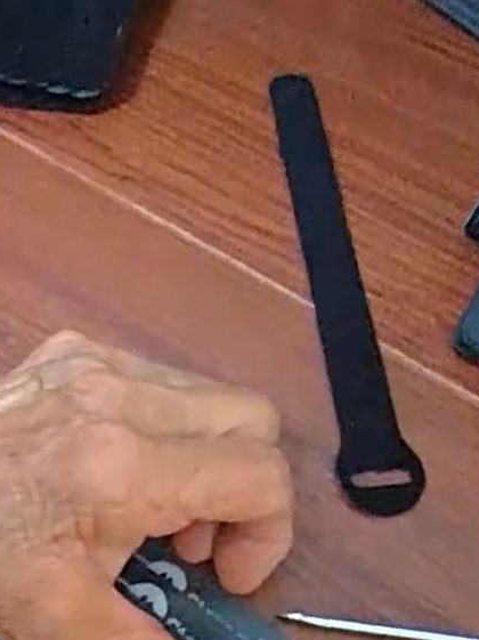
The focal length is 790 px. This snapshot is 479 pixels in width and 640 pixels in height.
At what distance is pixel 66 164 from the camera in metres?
0.323

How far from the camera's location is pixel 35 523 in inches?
7.20

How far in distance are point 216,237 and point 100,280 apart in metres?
0.046

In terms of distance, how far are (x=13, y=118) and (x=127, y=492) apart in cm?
20.6

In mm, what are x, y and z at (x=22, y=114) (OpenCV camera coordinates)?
(-91, -85, 333)

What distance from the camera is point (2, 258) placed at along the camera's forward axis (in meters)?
0.295

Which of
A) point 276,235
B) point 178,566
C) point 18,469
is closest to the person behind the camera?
point 18,469

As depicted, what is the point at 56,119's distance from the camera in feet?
1.093

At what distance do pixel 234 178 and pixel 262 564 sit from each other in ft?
0.517

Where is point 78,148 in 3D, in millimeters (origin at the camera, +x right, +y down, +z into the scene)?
(-66, -69, 327)

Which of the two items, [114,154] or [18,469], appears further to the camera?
[114,154]

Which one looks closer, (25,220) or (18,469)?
(18,469)

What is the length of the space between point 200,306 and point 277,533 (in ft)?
0.317

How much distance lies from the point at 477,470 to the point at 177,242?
0.439 ft

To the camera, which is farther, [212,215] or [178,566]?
[212,215]

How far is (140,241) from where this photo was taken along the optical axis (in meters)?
0.301

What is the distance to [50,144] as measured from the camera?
33.0 cm

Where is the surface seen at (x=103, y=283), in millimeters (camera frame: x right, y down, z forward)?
(-50, -13, 291)

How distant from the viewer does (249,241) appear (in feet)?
0.990

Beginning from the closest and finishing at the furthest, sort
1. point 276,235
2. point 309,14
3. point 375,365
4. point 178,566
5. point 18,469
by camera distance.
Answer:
1. point 18,469
2. point 178,566
3. point 375,365
4. point 276,235
5. point 309,14

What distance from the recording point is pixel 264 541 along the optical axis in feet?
0.703

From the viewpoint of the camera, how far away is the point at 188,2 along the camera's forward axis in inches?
16.33

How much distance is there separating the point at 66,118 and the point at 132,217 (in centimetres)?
6.1
